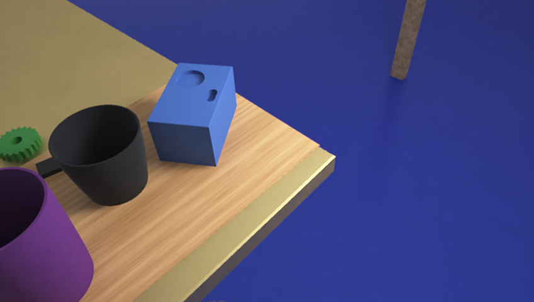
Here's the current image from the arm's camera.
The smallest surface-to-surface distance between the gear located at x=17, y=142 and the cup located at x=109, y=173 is 0.08 metres.
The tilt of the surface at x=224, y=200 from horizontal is 0 degrees.
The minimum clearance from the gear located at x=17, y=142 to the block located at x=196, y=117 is 0.15 metres.
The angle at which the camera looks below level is 47 degrees.
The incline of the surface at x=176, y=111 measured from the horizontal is 0 degrees.
